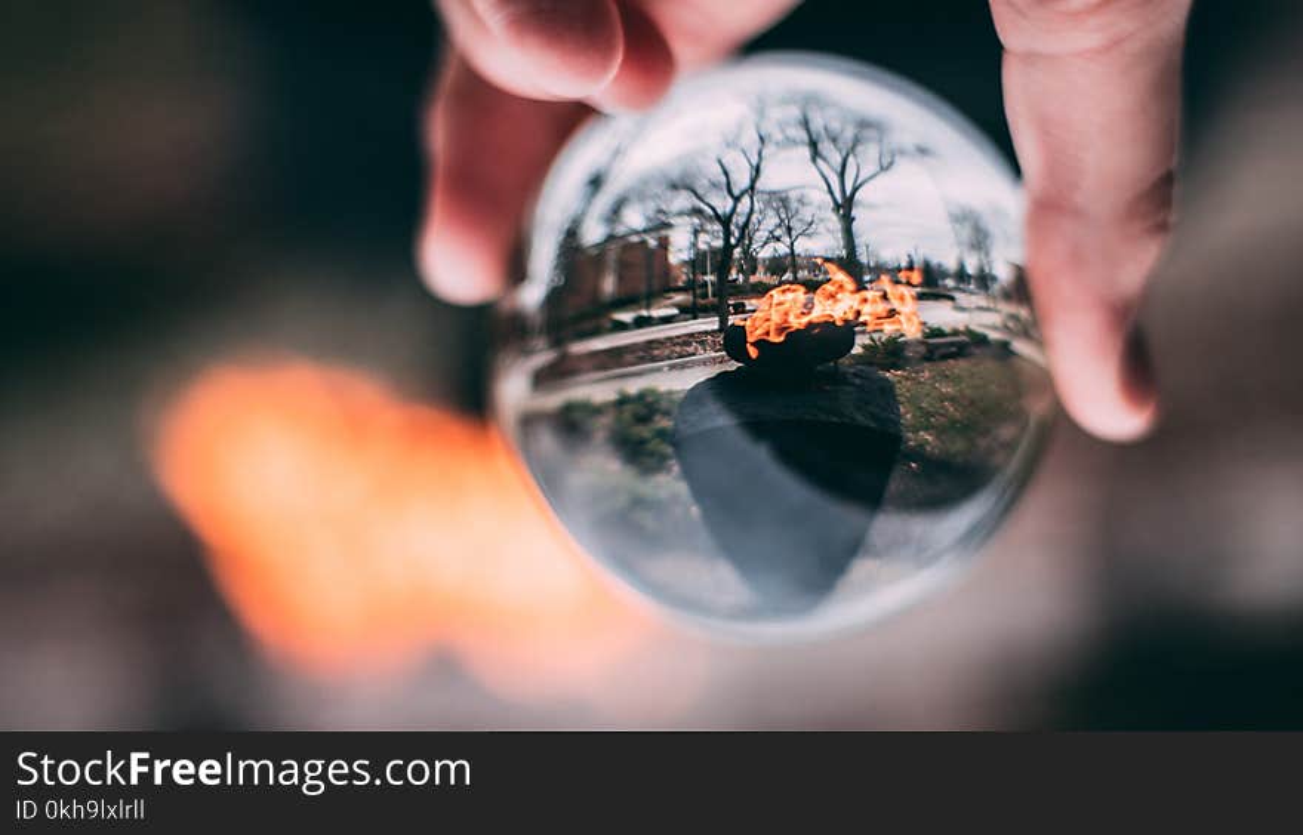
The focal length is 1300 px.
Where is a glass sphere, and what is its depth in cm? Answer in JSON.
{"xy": [778, 347], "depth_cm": 16.7}
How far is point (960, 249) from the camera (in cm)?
17.5
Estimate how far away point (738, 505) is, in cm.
17.9
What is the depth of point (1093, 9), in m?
0.18
